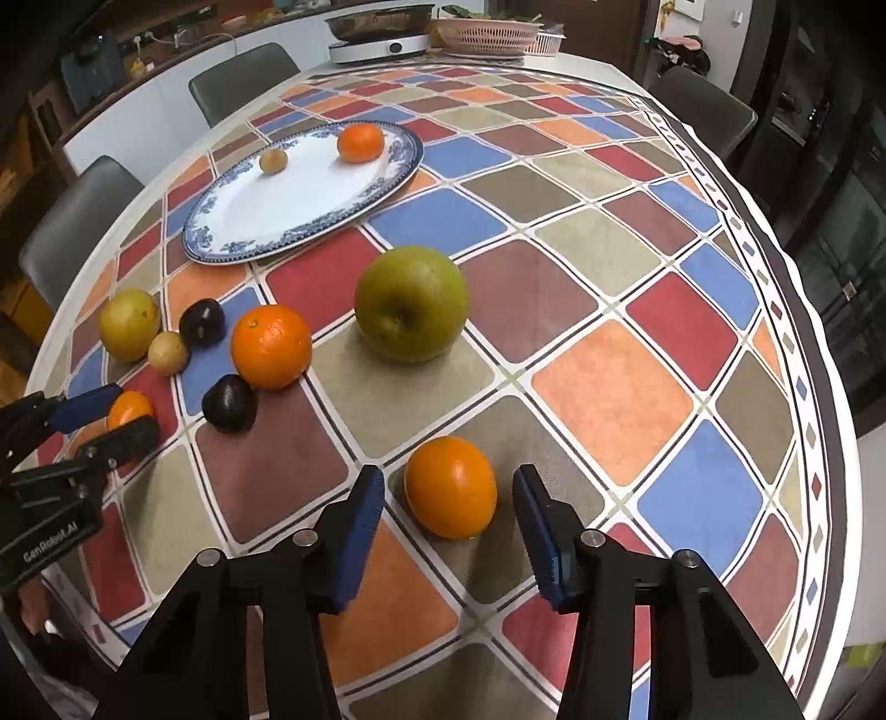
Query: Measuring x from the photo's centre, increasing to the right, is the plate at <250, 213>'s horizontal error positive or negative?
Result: negative
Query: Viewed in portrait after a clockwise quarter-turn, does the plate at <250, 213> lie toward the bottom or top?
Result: top
